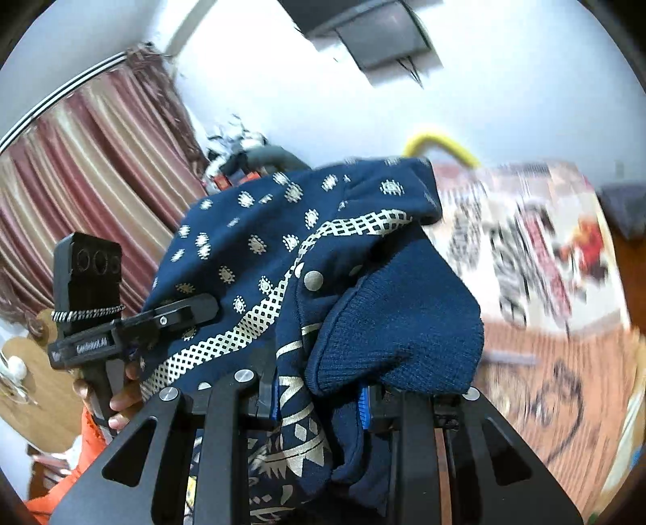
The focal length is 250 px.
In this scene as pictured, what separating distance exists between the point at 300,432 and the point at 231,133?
201.2cm

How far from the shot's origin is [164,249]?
1.525 meters

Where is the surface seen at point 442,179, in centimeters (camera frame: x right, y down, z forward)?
(35.9, -25.6, 60.3)

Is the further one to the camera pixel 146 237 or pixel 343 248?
pixel 146 237

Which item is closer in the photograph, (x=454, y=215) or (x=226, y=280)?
(x=226, y=280)

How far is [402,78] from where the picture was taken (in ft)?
3.007

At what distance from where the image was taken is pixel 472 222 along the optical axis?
48.4 cm

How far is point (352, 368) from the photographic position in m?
0.077

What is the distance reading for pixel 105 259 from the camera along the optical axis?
159 millimetres

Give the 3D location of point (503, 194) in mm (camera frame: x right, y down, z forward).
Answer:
(454, -182, 452)

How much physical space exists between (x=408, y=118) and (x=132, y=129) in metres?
1.928

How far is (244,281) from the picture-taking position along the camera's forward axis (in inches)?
5.91

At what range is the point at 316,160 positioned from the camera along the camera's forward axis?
5.220 feet

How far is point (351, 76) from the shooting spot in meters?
1.028

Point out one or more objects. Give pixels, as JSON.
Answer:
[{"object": "printed bed cover", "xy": [537, 259]}]

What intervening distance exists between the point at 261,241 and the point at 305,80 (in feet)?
4.868

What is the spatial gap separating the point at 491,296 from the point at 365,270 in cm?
37.0

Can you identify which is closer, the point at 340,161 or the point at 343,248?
the point at 343,248
